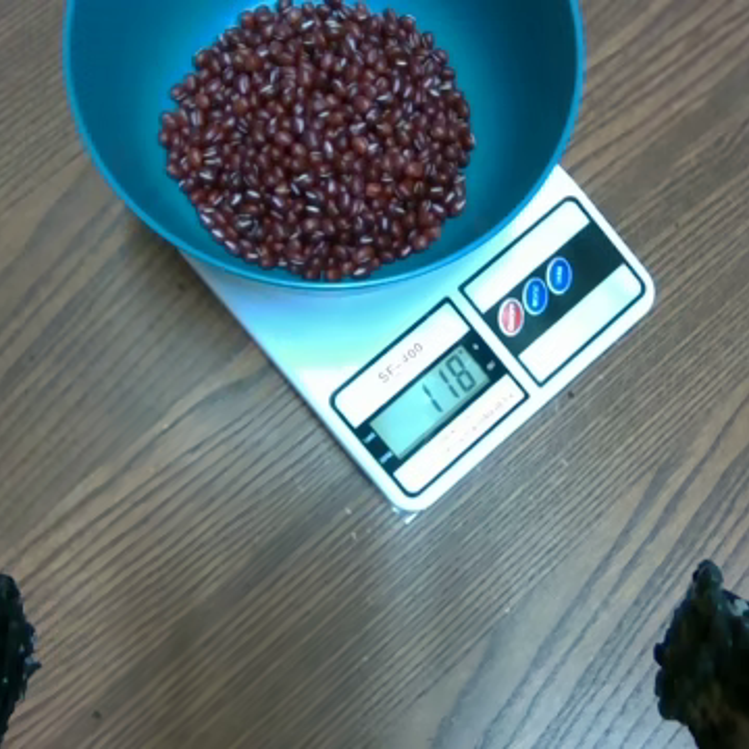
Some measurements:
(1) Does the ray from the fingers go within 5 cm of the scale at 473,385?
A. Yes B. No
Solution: B.
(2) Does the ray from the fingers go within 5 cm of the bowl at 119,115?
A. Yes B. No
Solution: B.
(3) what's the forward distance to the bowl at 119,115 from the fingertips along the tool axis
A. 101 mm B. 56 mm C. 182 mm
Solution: C.
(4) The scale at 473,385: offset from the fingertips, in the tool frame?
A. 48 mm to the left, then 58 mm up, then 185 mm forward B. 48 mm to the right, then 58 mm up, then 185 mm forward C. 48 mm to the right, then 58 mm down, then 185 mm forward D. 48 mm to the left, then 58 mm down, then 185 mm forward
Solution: C.
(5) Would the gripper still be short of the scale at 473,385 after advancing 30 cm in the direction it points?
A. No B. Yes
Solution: A.
